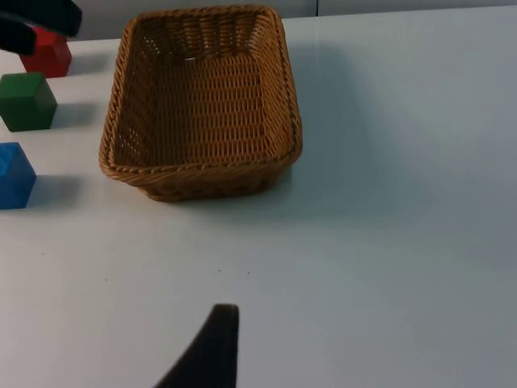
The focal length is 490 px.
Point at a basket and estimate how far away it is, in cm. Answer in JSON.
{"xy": [202, 101], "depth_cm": 60.8}
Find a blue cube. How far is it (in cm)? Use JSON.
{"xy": [15, 175], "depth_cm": 50.4}
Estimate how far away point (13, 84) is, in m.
0.578
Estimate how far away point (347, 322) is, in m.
0.415
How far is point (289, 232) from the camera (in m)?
0.480
